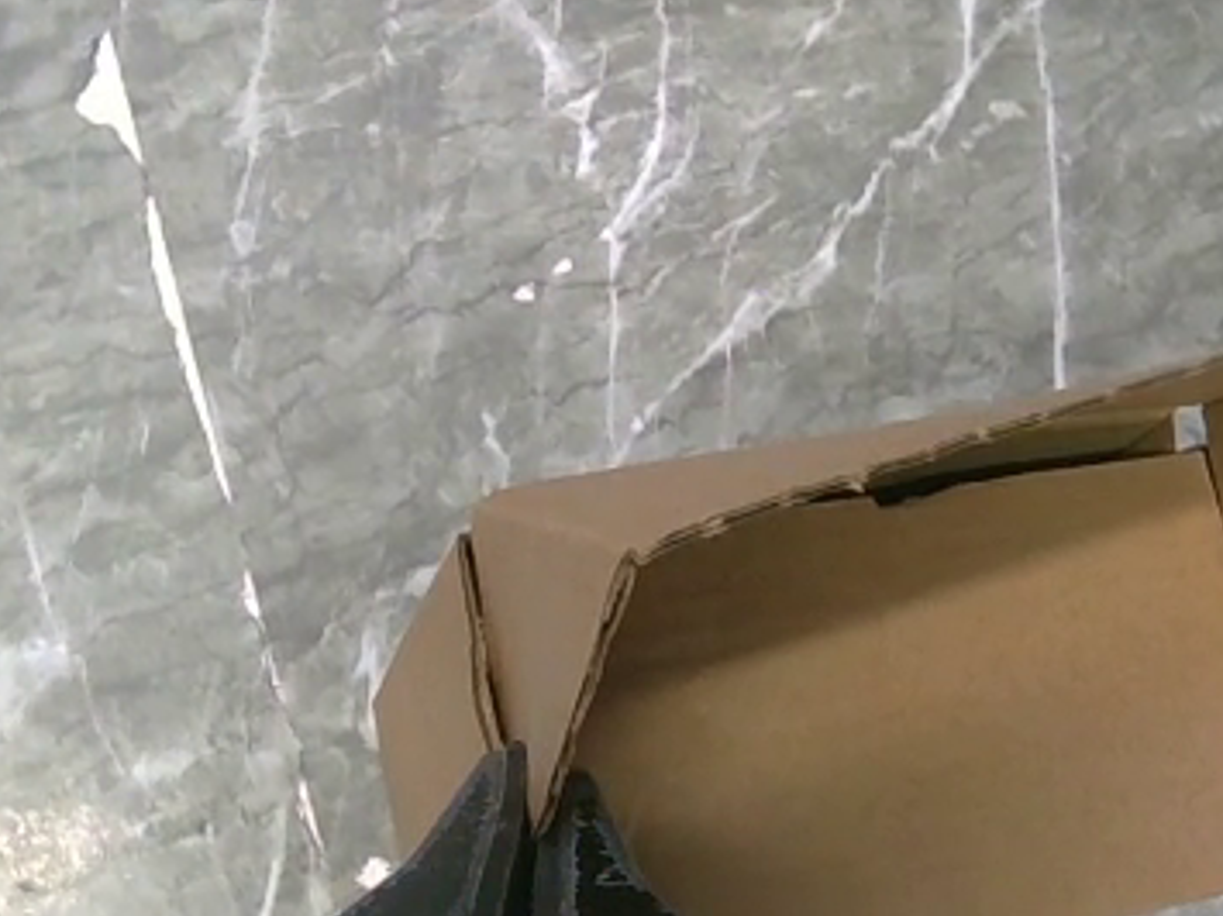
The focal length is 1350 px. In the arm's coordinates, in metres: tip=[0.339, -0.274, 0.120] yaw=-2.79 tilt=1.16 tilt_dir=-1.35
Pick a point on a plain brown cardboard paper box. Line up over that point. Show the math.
Plain brown cardboard paper box: at (914, 693)
Where the gripper would land: (409, 876)
Gap right in the image ≈ 0.047 m
Gap up in the image ≈ 0.015 m
Image right, in the arm's axes = (cos(yaw), sin(yaw)) = (cos(-2.79), sin(-2.79)) = (-0.939, -0.344)
Image up, in the arm's axes = (-sin(yaw), cos(yaw)) = (0.344, -0.939)
Move = gap right × image right + gap up × image up = 0.047 × (-0.939, -0.344) + 0.015 × (0.344, -0.939) = (-0.039, -0.030) m
Target = tip + move = (0.339, -0.274) + (-0.039, -0.030) = (0.300, -0.304) m
Length of the move = √((-0.039)² + (-0.030)²) = 0.049 m
Lined up before moving (within 0.02 m)? 0.049 ≥ 0.02, so no
